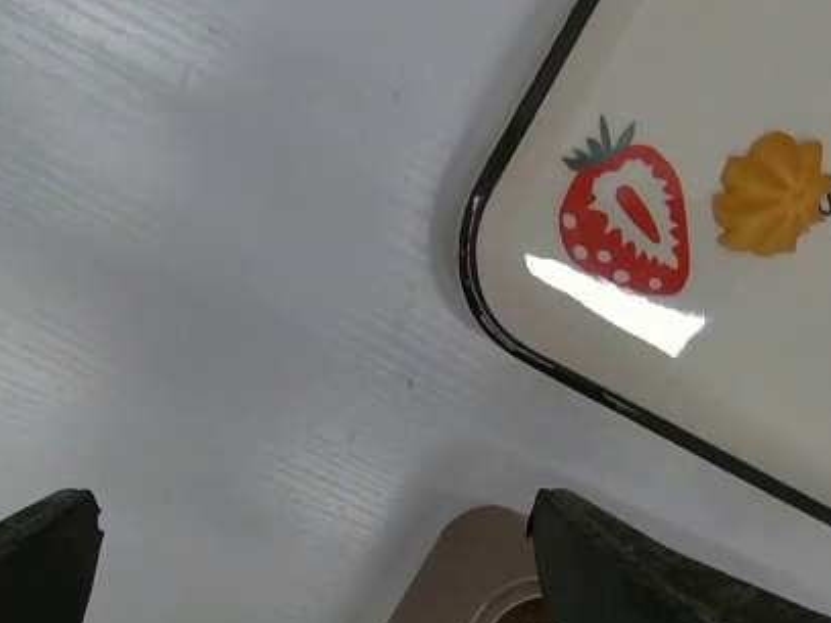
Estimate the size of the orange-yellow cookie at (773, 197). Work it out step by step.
Physical size ≈ 4.1 cm
Edge pixels: (755, 253), (793, 138)
Size in pixels = sqrt((793 - 755)^2 + (253 - 138)^2) = 121 px
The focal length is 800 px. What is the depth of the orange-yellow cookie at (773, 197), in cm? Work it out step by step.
Distance = focal length * physical size / size in pixels = 800 * 4.1 / 121 = 27.1 cm
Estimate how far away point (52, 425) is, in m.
0.281
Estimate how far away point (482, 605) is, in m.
0.278
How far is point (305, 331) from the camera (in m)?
0.282
